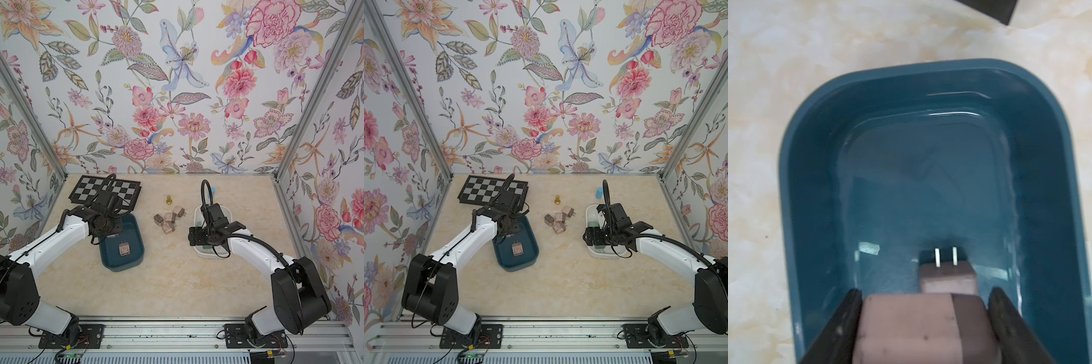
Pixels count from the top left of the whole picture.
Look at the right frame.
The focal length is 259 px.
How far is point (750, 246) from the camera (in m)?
0.198
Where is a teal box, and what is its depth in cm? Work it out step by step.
Position in the image: (1060, 156)
Opposite edges: (785, 248), (1082, 222)
Span in the image = sqrt((1082 - 785)**2 + (248 - 222)**2) = 298 px
Real span ~ 16.5 cm
Distance from the camera = focal length * real span / span in the image = 259 * 16.5 / 298 = 14.3 cm
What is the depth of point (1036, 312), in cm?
19.8
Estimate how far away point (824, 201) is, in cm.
18.4
